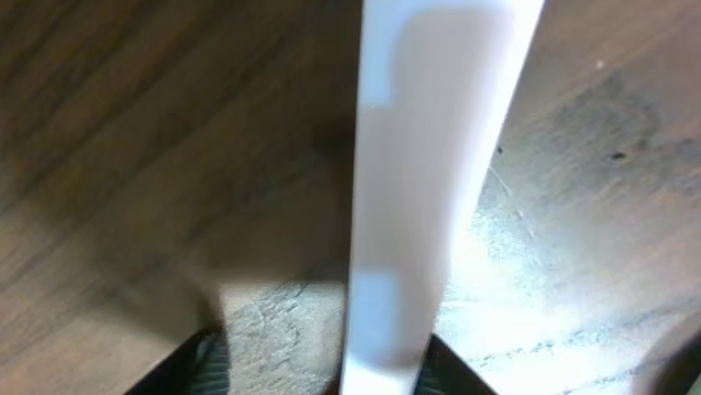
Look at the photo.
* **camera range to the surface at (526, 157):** 7.9 centimetres
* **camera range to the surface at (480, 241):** 8.7 centimetres
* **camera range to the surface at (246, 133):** 7.4 centimetres
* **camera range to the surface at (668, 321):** 9.8 centimetres
